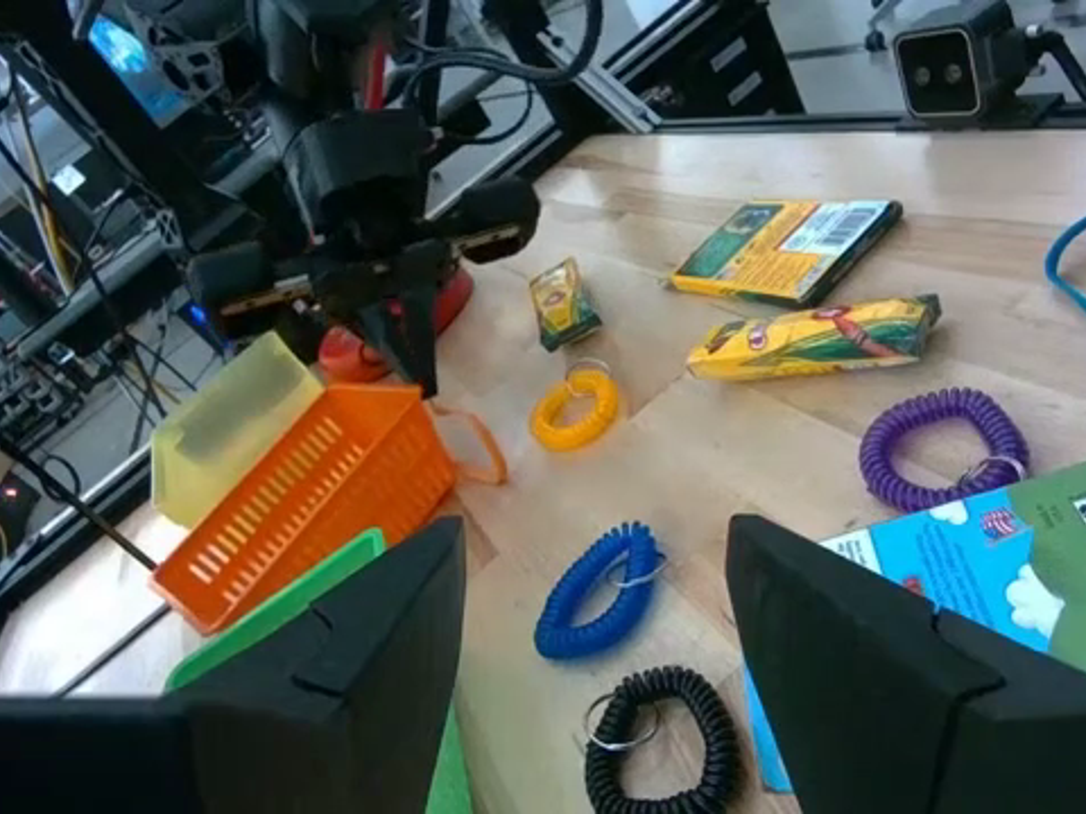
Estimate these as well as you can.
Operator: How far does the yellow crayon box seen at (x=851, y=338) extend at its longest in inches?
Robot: 3.7 in
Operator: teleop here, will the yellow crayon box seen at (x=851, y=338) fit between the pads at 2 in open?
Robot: yes
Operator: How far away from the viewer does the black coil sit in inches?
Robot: 9.0 in
